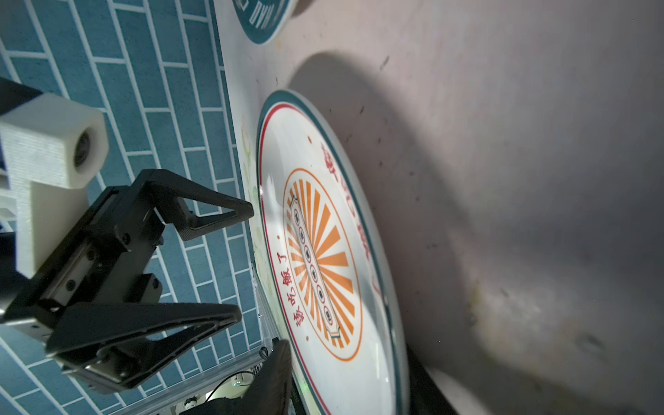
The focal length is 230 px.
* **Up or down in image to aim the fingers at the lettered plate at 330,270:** up
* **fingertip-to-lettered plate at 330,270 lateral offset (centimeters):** 0.3 left
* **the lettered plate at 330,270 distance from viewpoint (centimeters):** 12.0
